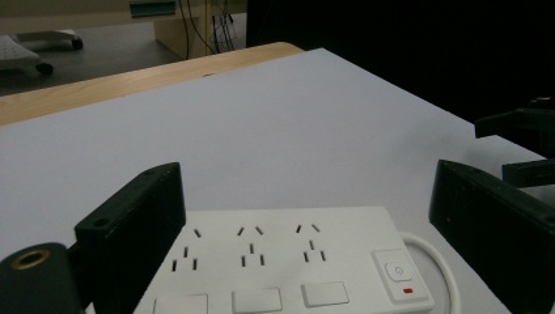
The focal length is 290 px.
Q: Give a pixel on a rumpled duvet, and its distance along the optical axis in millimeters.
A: I can't see the rumpled duvet here.
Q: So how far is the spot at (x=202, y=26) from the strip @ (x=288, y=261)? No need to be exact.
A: 1576 millimetres.
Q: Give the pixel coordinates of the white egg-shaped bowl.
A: I can't spot any white egg-shaped bowl.
